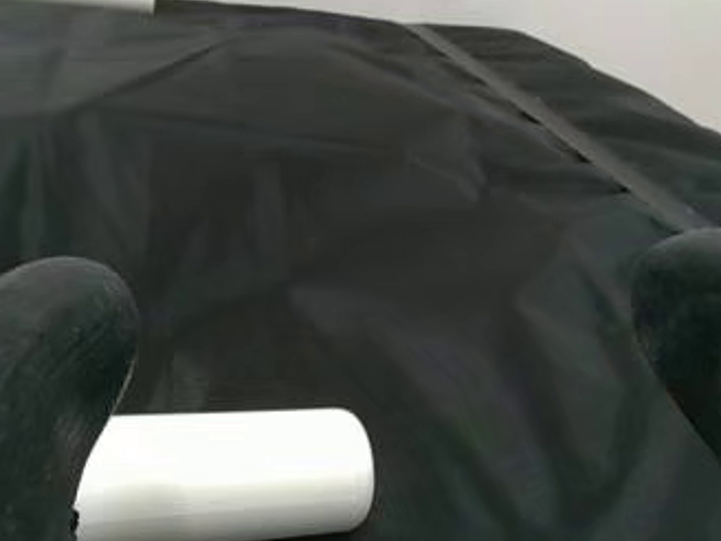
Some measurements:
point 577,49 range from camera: 740 millimetres
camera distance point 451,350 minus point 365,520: 63 millimetres
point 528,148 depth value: 442 millimetres
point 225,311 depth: 252 millimetres
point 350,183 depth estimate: 351 millimetres
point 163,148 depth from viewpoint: 345 millimetres
